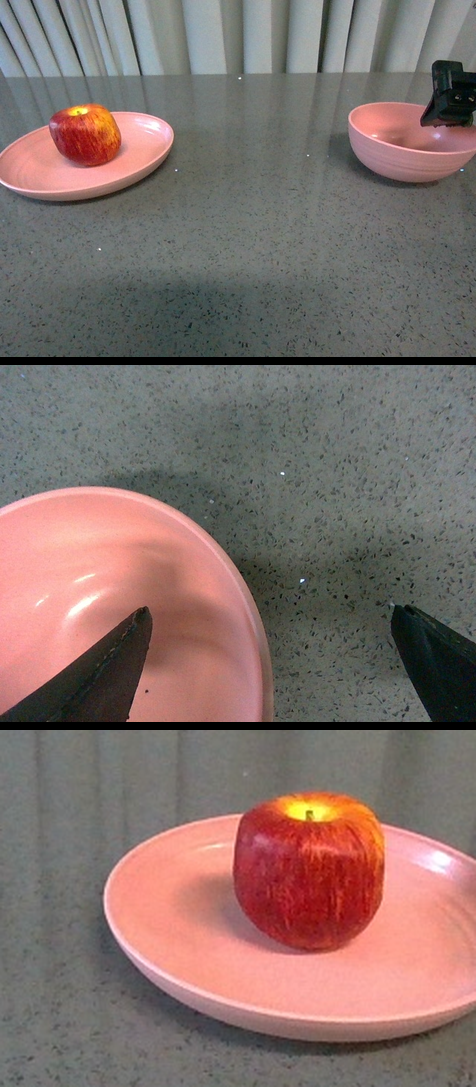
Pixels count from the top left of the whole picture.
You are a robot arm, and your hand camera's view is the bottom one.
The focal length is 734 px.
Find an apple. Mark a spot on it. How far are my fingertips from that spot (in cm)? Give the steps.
Where the fingertips would meet: pixel (261, 1073), depth ≈ 10.2 cm
Apple: pixel (308, 871), depth ≈ 30.8 cm
Forward = object depth − fingertip depth = 30.8 − 10.2 = 20.6 cm
Right of the fingertips ≈ 3.8 cm
Down from the fingertips ≈ -4.2 cm
Total distance = √(forward² + right² + down²) = √(20.6² + 3.8² + (-4.2)²) = 21.4 cm
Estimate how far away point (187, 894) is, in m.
0.386
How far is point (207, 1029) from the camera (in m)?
0.299
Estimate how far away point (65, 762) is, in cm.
60.6
